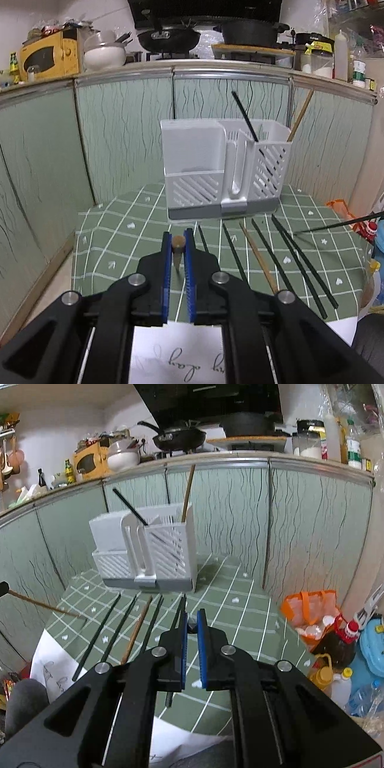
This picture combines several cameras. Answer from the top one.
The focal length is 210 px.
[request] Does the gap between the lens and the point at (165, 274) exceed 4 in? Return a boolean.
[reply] False
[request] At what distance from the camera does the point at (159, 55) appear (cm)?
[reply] 94.4 cm.
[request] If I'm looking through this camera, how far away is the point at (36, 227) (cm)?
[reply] 63.1 cm.
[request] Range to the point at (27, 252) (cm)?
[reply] 57.7 cm.
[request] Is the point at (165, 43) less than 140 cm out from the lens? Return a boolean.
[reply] True
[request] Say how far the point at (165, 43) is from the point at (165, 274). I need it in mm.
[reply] 1030 mm.
